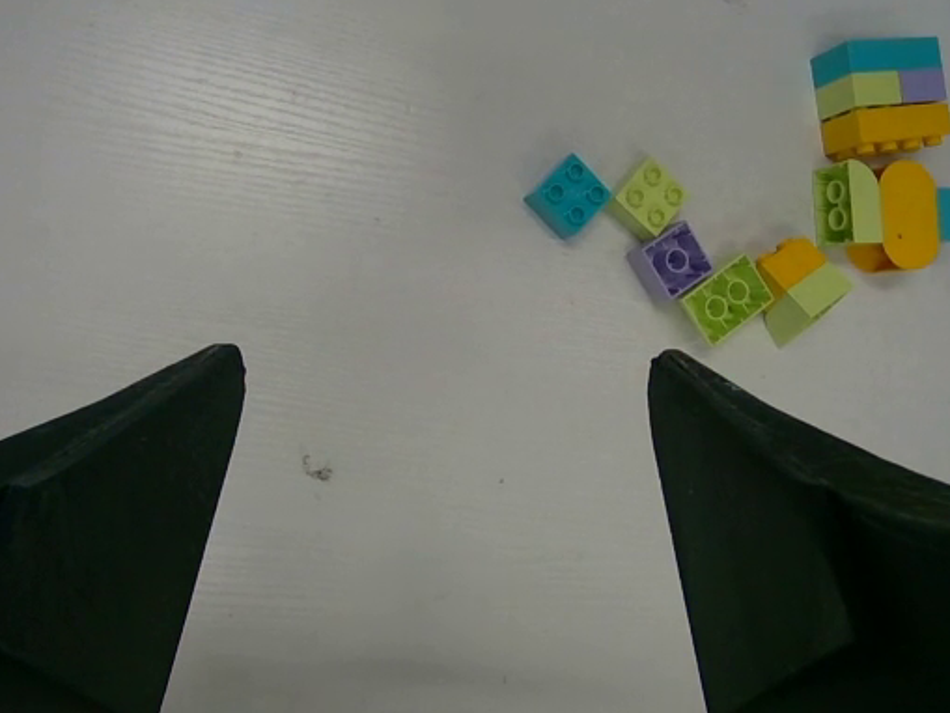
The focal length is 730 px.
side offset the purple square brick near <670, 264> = 4.6 in to the right.
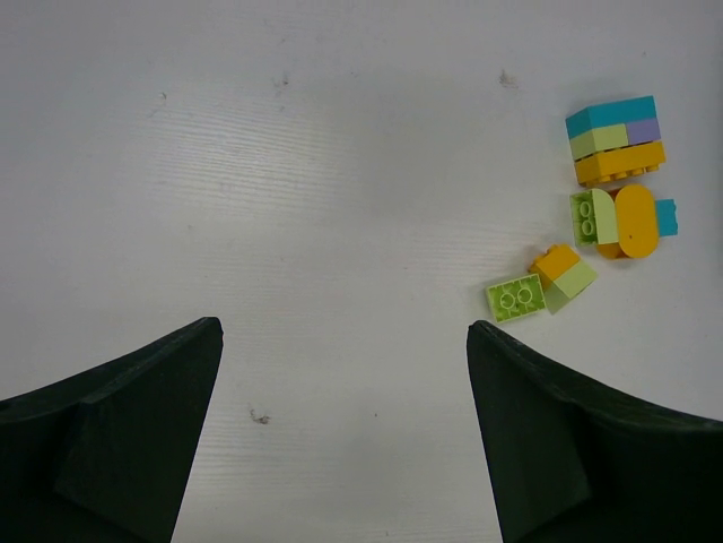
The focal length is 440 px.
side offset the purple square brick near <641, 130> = 9.6 in to the right.
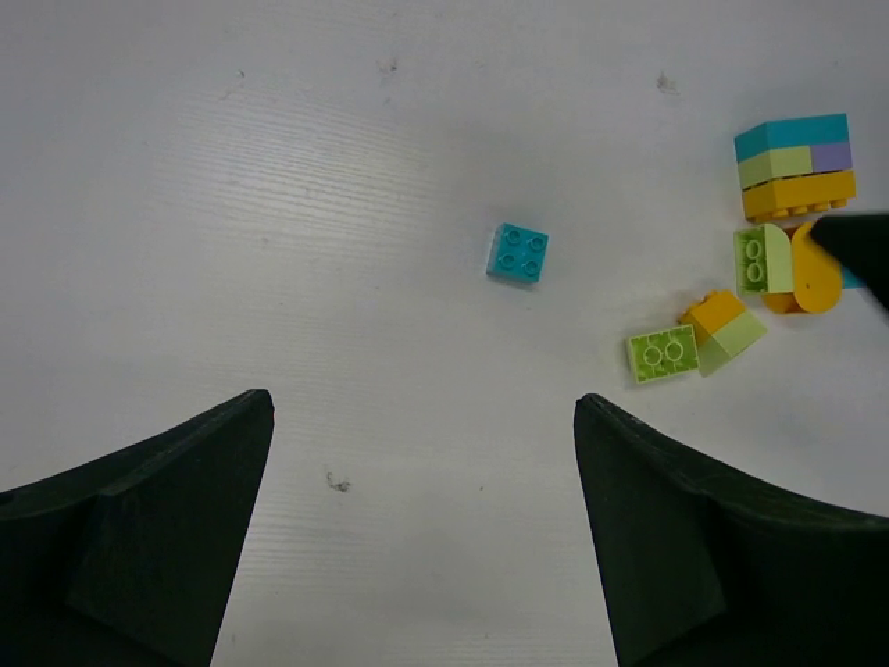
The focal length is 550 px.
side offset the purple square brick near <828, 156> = 10.6 in to the right.
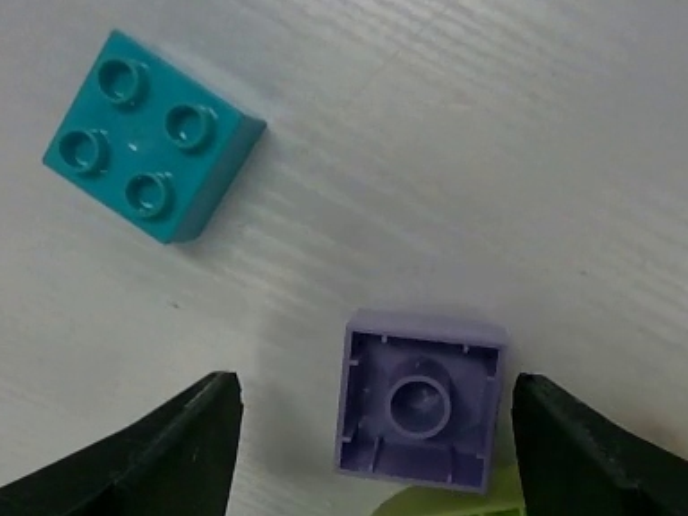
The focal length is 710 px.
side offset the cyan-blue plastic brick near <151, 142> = 1.8 in to the left.
